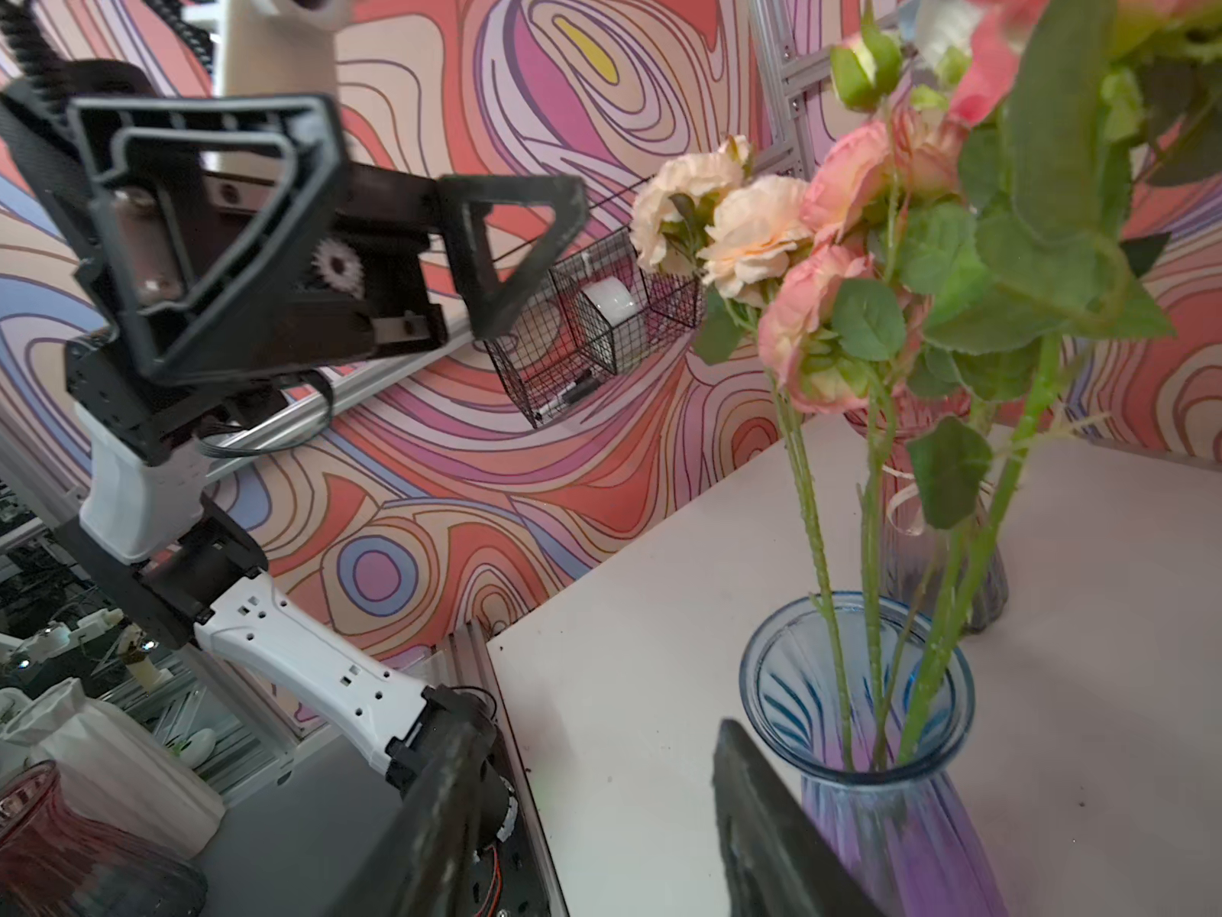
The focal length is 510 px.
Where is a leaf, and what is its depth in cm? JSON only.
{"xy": [949, 453], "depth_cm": 15.5}
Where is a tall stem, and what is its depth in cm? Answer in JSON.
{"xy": [787, 415], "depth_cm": 28.9}
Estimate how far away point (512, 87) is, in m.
0.63
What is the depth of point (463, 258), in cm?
22.7
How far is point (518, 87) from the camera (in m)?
0.63
